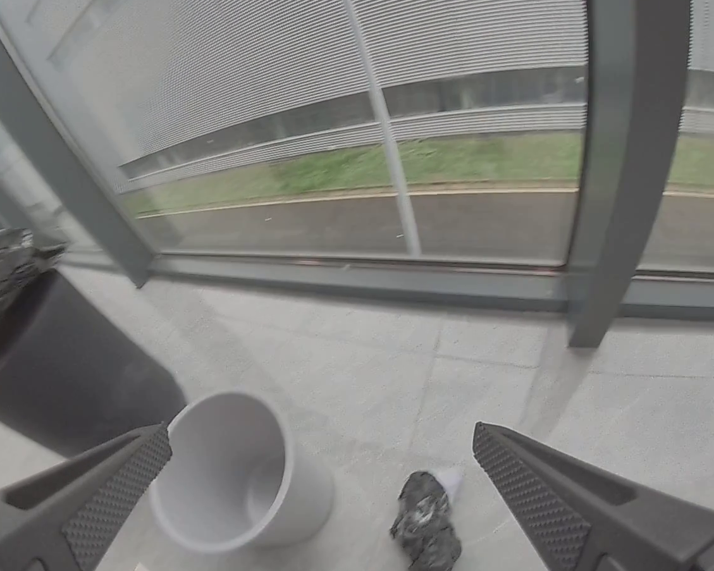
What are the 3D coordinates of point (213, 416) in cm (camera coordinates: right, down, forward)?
(-22.5, 21.4, 47.5)

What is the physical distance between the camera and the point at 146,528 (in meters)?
0.53

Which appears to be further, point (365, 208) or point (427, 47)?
point (365, 208)

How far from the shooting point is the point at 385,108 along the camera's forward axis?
0.51 metres

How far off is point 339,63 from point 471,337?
0.57 m

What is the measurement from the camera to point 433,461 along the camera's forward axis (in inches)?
20.77

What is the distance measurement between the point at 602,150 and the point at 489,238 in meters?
0.31

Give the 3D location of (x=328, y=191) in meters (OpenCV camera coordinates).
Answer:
(-0.061, -0.204, 0.697)

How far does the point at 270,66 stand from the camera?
19.48 inches

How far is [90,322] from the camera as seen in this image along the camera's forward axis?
487 mm

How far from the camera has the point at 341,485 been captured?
53.8 cm

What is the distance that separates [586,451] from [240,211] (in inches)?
36.63

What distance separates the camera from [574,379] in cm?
54.0

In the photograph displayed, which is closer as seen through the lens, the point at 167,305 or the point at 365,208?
the point at 365,208

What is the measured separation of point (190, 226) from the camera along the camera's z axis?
97.8 centimetres

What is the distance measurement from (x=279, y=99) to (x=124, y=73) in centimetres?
44.0

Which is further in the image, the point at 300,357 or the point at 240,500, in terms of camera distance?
the point at 300,357

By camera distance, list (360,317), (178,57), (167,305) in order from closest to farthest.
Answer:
(178,57)
(360,317)
(167,305)

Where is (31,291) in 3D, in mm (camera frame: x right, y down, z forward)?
(-562, 19, 402)

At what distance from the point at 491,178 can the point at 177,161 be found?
0.77 metres

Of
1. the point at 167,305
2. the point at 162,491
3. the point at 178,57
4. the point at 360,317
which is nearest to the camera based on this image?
the point at 162,491

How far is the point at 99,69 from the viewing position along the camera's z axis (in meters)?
0.57

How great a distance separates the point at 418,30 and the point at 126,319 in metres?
1.29
